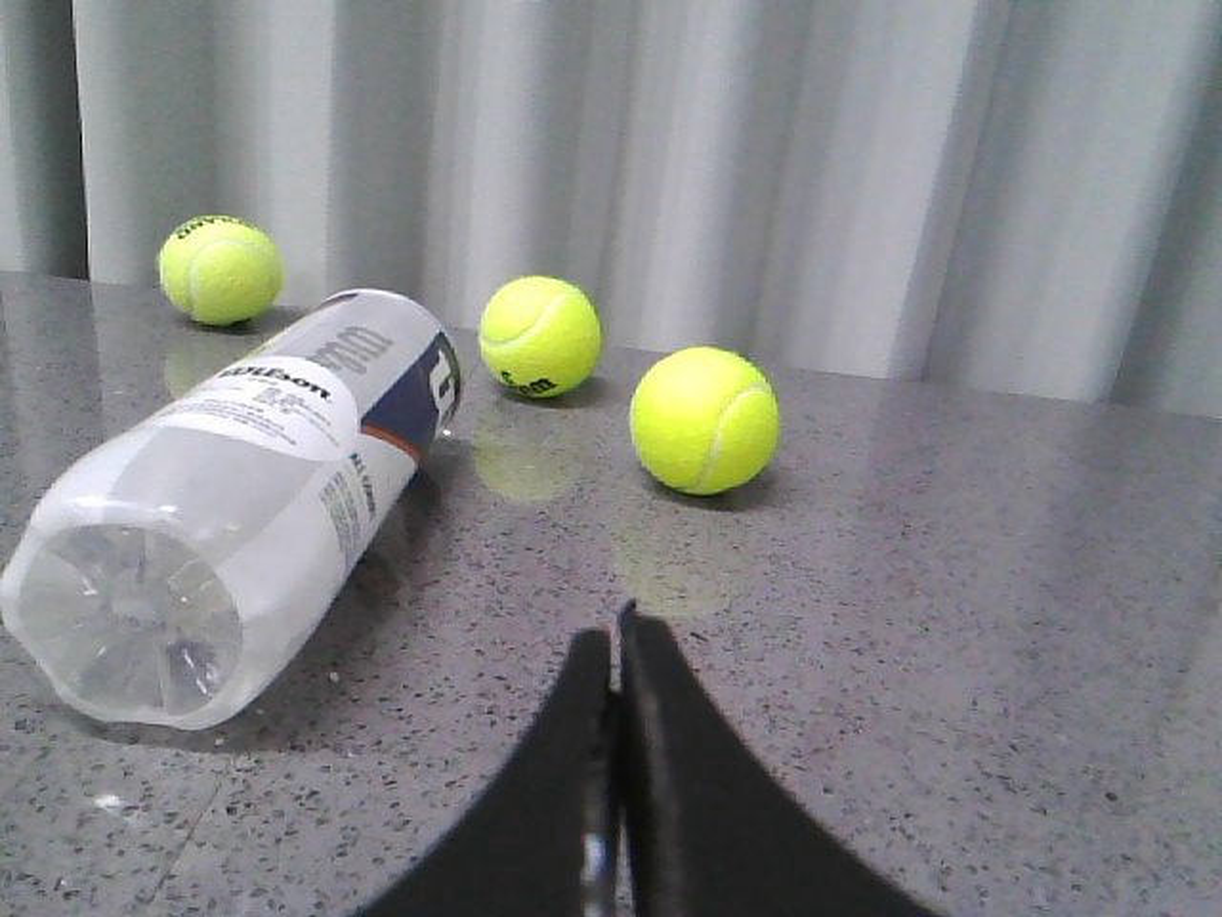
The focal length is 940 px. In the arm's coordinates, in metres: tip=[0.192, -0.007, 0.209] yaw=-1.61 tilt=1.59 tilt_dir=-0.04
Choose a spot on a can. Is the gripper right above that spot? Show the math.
Can: at (287, 449)
Going straight down, the gripper lands: below the image
Gap right in the image ≈ -0.090 m
Gap up in the image ≈ 0.145 m
Image right, in the arm's axes = (cos(yaw), sin(yaw)) = (cos(-1.61), sin(-1.61)) = (-0.039, -0.999)
Image up, in the arm's axes = (-sin(yaw), cos(yaw)) = (0.999, -0.039)
Move = gap right × image right + gap up × image up = -0.090 × (-0.039, -0.999) + 0.145 × (0.999, -0.039) = (0.148, 0.084) m
New position = tip + move = (0.192, -0.007) + (0.148, 0.084) = (0.340, 0.077) m
Length of the move = √(0.148² + 0.084²) = 0.170 m
Lined up (within 0.02 m)? 0.170 ≥ 0.02, so no
